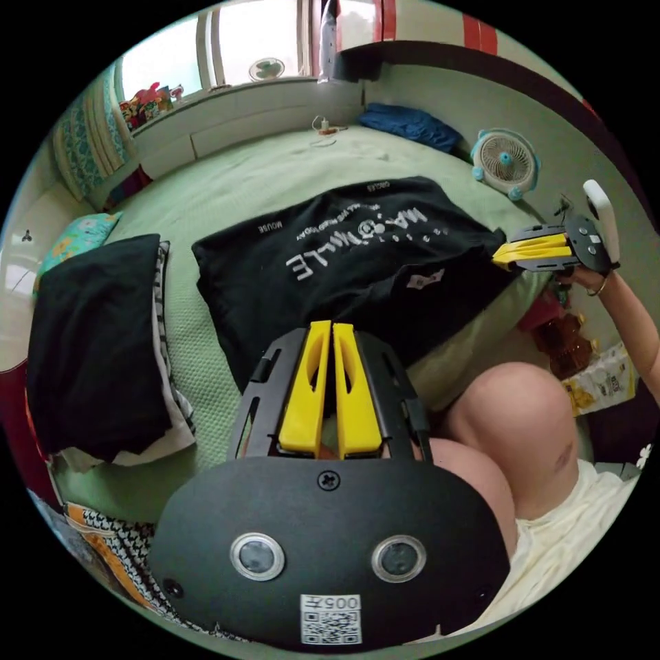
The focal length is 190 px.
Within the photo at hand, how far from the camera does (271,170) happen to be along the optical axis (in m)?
0.485

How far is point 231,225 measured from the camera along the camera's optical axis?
0.350 meters

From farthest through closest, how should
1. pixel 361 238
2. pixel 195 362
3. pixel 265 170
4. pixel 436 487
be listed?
pixel 265 170 > pixel 361 238 > pixel 195 362 > pixel 436 487

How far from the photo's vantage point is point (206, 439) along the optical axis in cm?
20.9

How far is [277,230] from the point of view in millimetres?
322

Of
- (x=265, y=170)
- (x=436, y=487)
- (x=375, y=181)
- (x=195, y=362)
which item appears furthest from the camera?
(x=265, y=170)

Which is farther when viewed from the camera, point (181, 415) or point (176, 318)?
point (176, 318)

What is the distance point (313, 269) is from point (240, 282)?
0.387ft

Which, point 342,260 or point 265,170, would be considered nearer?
point 342,260

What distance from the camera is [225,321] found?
249 millimetres

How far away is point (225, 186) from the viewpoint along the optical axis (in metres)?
0.452

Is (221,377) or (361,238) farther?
(361,238)

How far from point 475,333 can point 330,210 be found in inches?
13.97

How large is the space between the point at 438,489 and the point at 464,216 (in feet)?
1.738

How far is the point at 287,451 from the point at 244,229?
37.1 centimetres

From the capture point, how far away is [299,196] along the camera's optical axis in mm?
388

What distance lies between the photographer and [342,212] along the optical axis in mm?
340

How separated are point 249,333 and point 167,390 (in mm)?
141

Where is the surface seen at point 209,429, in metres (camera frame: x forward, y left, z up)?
(0.215, 0.172, -0.128)

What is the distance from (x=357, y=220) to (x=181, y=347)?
387 mm

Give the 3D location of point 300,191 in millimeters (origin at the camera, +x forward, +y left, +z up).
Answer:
(400, 82, 365)

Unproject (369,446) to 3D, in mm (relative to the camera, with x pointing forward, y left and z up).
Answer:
(63, -13, -40)

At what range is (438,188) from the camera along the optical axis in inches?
15.11
